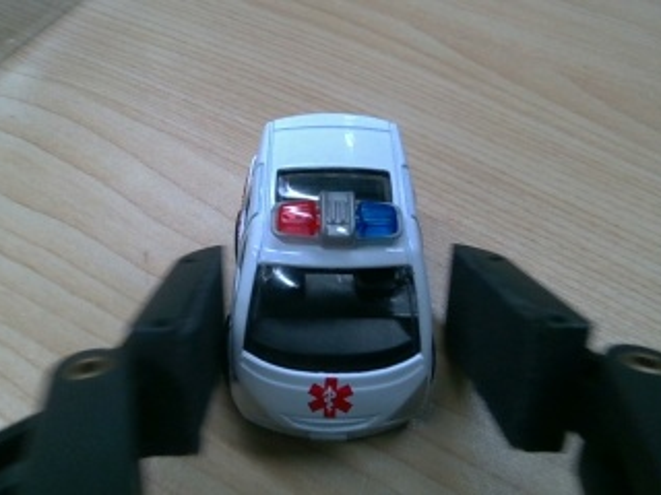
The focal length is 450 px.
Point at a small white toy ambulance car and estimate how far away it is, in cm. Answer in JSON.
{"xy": [331, 320], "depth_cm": 7.9}
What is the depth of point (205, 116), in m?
0.147
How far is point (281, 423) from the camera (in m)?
0.080
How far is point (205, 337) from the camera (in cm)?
7.4
